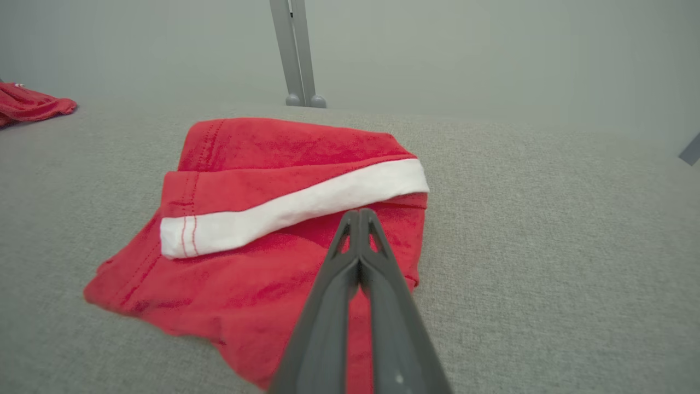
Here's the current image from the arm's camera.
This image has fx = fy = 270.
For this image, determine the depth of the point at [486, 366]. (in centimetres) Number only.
13.7

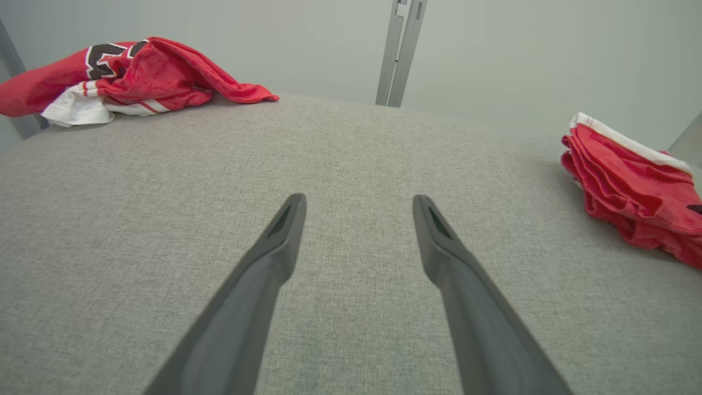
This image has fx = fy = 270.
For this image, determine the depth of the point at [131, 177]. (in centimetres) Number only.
23.0

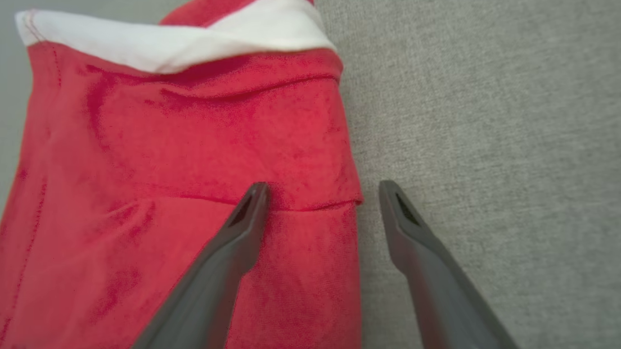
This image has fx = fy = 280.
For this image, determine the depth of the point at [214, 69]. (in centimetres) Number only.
10.1

